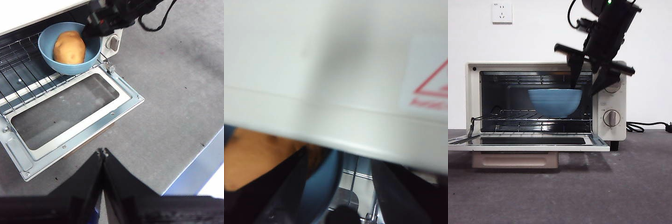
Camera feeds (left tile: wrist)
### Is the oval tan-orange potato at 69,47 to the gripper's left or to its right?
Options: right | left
left

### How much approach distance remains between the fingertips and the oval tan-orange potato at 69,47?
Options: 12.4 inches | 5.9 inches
12.4 inches

